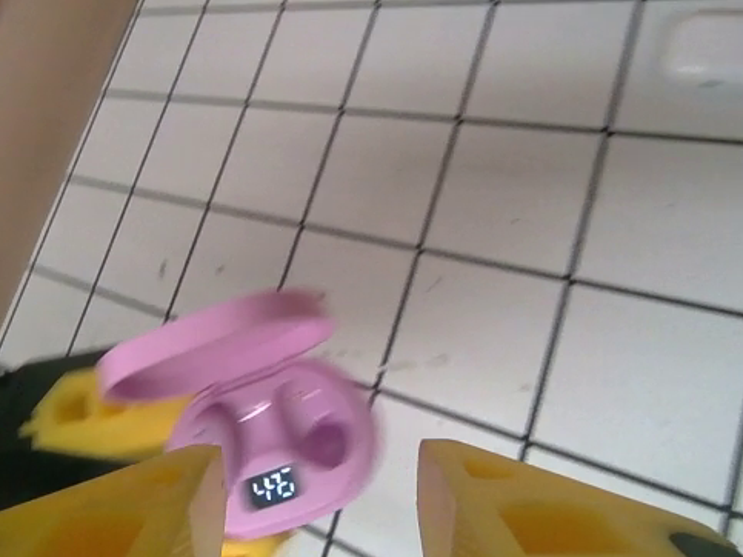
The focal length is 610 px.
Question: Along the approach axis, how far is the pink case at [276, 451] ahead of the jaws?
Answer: The pink case at [276, 451] is 0.046 meters ahead.

